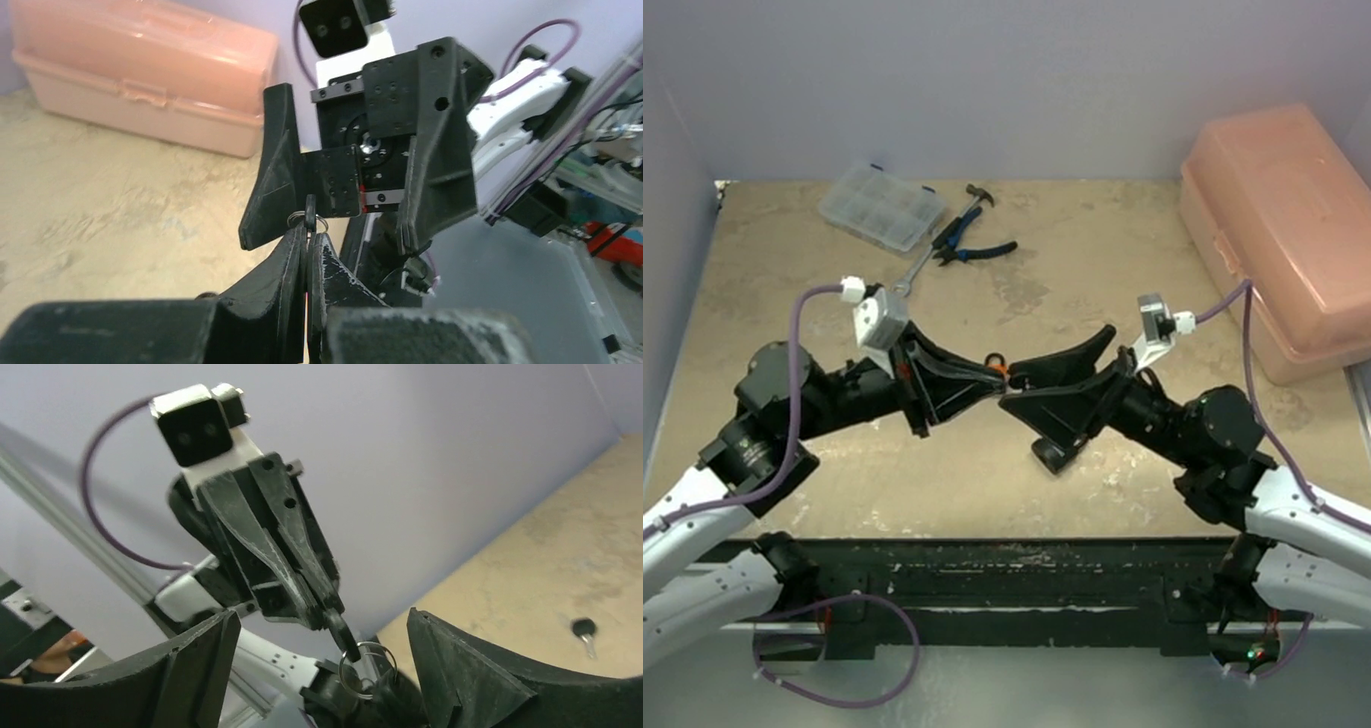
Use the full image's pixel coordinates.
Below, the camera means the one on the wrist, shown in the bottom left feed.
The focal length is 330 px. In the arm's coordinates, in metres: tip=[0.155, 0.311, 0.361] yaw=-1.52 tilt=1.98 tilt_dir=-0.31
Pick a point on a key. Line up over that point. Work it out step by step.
Key: at (340, 631)
Where the gripper would land: (328, 614)
Error right in the picture ≈ 0.003 m
Error up in the picture ≈ -0.013 m
Picture right, in the arm's axes = (cos(yaw), sin(yaw)) = (cos(-1.52), sin(-1.52)) = (0.051, -0.999)
Picture up, in the arm's axes = (-sin(yaw), cos(yaw)) = (0.999, 0.051)
Move = error right × picture right + error up × picture up = 0.003 × (0.051, -0.999) + (-0.013) × (0.999, 0.051) = (-0.013, -0.004) m
New position = tip + move = (0.155, 0.311) + (-0.013, -0.004) = (0.142, 0.307) m
Length of the move = √((-0.013)² + (-0.004)²) = 0.014 m
Lined up to begin with (within 0.02 m)? 0.014 < 0.02, so yes
